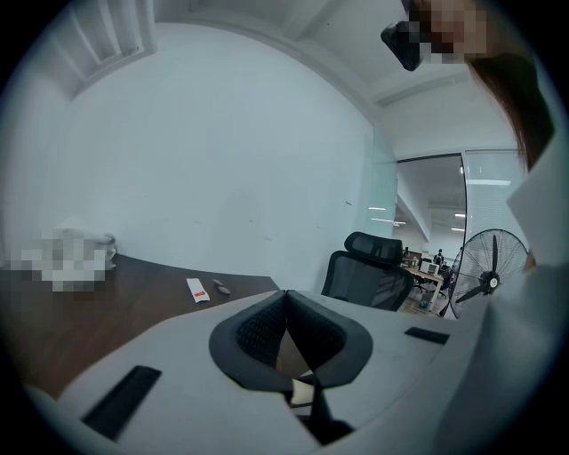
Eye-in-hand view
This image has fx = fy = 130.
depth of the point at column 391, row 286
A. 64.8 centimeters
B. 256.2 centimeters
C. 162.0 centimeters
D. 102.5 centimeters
A
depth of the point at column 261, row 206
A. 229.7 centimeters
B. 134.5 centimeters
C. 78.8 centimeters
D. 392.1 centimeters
C
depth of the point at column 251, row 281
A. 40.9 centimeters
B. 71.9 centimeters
B
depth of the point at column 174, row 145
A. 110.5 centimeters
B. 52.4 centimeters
B
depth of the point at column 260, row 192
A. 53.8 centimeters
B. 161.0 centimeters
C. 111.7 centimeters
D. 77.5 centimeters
D
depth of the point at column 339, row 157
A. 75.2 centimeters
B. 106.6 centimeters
B
